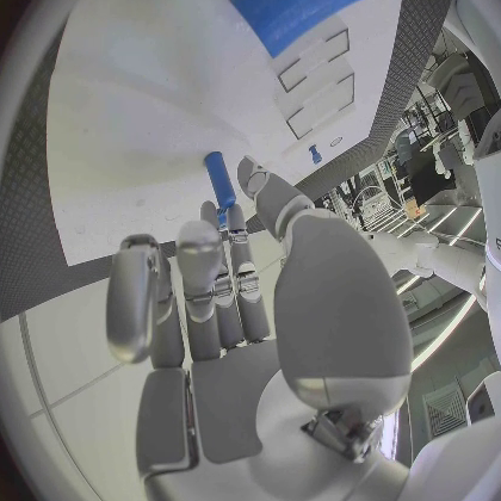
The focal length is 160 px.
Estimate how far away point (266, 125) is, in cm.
14.4
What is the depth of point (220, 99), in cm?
9.6
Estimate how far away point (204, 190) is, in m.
0.19
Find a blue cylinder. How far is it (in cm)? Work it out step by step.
Position in the image: (214, 162)
Opposite edges: (211, 153), (229, 206)
Apparent span = sqrt((229 - 211)**2 + (206 - 153)**2) = 56 px
Real span ~ 4.8 cm
Depth = focal length * real span / apparent span = 160 * 4.8 / 56 = 13.7 cm
